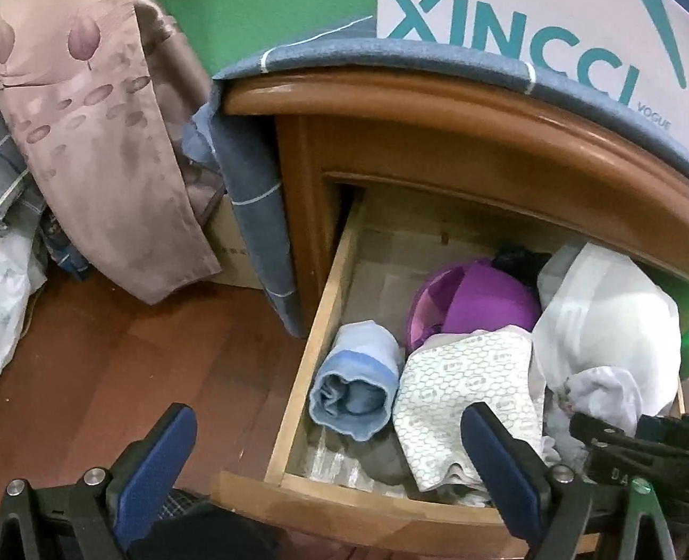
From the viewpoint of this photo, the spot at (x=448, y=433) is seventeen centimetres away.
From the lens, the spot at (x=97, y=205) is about forty-three centimetres away.
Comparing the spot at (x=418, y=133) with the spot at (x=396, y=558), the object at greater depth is the spot at (x=396, y=558).
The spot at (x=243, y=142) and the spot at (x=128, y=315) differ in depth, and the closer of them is the spot at (x=243, y=142).
